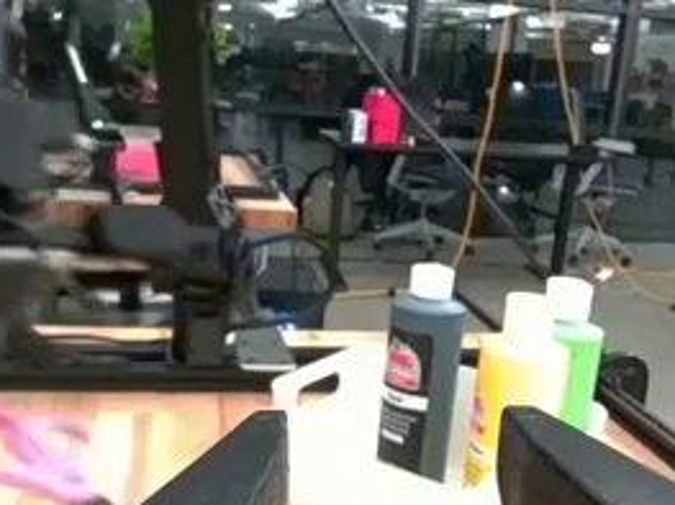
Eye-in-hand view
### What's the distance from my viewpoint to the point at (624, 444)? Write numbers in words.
Two feet

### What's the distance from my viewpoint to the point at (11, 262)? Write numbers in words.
One foot

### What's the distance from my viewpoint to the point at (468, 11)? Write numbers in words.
Fifteen feet

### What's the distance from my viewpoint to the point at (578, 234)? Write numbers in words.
Sixteen feet

